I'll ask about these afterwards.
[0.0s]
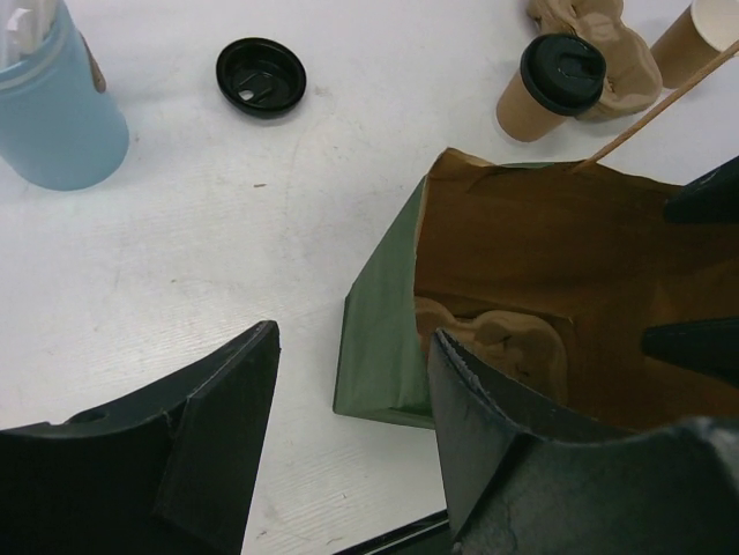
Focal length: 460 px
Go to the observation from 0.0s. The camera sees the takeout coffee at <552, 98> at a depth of 43.6 centimeters.
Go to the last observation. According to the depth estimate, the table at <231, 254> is 43.0 centimeters from the camera.
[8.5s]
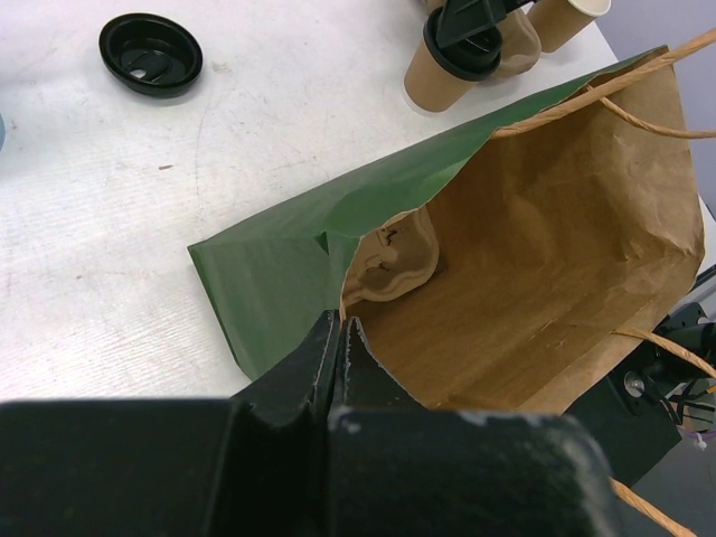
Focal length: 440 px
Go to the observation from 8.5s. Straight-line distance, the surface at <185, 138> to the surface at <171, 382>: 22.9 centimeters.
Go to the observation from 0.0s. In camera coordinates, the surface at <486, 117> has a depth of 52.8 centimeters.
